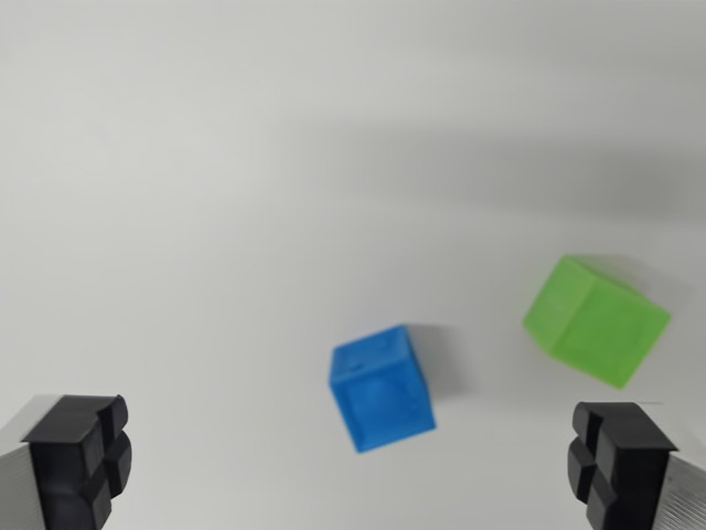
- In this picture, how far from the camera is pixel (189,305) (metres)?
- 0.388 metres
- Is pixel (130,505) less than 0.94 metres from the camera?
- yes
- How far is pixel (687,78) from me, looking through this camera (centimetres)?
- 34.9 centimetres
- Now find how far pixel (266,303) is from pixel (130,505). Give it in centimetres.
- 19.5 centimetres
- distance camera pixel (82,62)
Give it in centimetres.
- 34.9 centimetres
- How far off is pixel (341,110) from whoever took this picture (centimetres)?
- 35.5 centimetres
